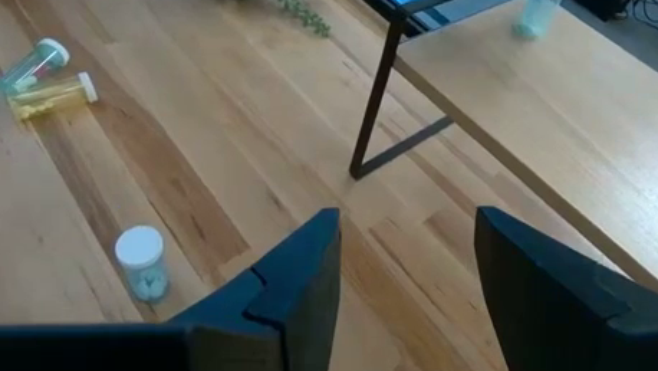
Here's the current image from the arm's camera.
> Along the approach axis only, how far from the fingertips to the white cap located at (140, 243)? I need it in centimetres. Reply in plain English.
The along-axis distance from the fingertips to the white cap located at (140, 243) works out to 15.1 centimetres.
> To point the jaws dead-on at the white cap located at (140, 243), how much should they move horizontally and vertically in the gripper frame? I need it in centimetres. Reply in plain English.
The in-plane displacement from the gripper axis to the white cap located at (140, 243) amounts to 15.4 centimetres to the left and 10.2 centimetres down.
